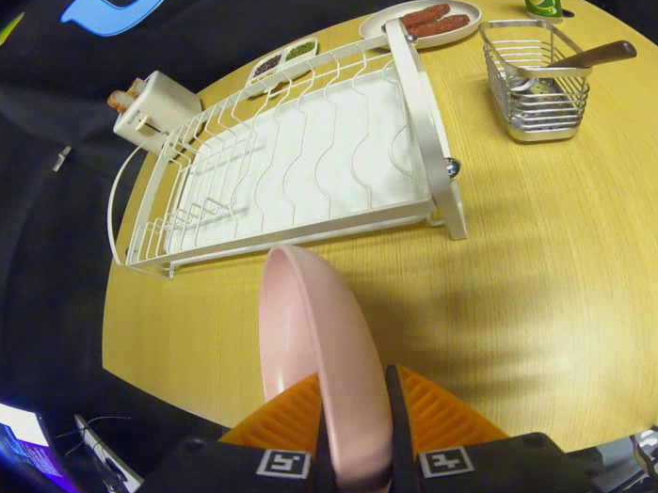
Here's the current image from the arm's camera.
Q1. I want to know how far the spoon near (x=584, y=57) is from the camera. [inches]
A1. 4.3 in, roughly.

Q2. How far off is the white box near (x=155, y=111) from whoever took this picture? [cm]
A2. I'd estimate 43.6 cm.

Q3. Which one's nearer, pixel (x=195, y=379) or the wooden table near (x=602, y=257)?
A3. That would be the wooden table near (x=602, y=257).

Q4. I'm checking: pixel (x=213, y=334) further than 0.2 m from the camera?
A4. Yes

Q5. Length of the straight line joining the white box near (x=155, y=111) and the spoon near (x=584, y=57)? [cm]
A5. Just about 59.2 cm.

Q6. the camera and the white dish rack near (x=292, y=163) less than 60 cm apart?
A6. Yes

